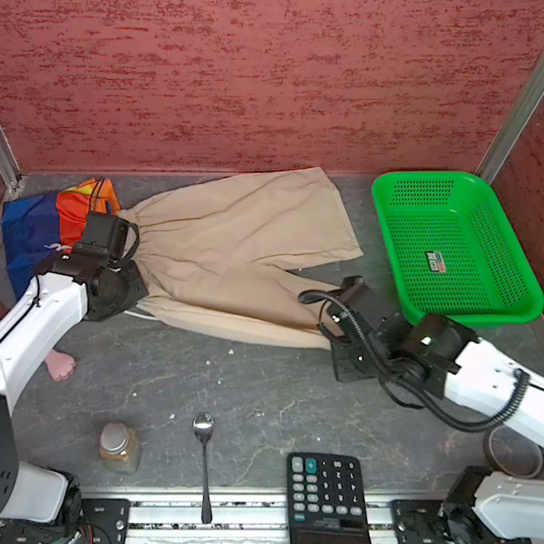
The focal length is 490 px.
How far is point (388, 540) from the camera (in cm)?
74.8
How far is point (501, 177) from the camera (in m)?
1.227
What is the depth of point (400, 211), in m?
1.182
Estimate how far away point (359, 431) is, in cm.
85.3
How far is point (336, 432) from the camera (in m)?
0.850
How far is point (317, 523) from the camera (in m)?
0.739
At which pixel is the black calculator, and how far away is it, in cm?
(330, 503), 75.8 cm
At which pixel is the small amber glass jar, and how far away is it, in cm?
(119, 445), 72.3 cm
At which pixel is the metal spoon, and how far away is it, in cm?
(204, 424), 84.4 cm
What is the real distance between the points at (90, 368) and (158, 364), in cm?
12.6
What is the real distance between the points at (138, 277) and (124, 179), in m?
0.493
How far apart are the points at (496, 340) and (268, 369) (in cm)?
46.0
